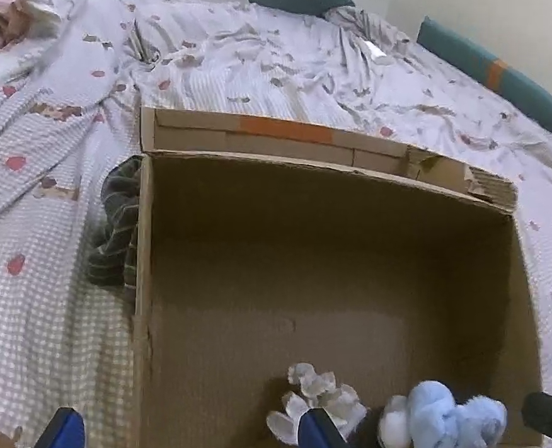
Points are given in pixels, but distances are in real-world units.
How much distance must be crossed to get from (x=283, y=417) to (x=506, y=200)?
0.259m

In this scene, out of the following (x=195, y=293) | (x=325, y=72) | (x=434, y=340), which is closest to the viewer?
(x=195, y=293)

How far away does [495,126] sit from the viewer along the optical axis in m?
1.003

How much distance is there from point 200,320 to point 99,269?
0.101 m

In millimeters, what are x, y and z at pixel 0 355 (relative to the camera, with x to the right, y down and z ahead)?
(-207, 92, 227)

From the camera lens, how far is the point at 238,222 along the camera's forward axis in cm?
27.9

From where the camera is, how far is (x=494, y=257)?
29.8cm

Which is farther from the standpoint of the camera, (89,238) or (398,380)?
(89,238)

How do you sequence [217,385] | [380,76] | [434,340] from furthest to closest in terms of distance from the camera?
[380,76]
[434,340]
[217,385]

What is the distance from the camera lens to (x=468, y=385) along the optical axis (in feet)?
0.985

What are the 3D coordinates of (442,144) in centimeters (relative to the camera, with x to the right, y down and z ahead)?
(35.6, -18.1, 76.6)

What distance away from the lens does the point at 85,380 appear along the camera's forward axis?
0.235 m

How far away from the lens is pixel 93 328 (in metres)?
0.267

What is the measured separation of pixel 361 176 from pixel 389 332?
146 millimetres

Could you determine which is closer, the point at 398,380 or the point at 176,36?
the point at 398,380

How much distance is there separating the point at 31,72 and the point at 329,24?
1.249m

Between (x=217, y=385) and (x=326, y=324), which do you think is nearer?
(x=217, y=385)

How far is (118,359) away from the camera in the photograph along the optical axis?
254mm

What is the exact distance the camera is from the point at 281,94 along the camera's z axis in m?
0.728

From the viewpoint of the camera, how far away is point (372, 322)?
312 millimetres

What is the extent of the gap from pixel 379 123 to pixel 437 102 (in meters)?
0.435

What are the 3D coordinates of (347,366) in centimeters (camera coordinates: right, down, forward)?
(5.9, 10.7, 28.6)

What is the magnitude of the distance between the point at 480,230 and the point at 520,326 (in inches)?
3.39
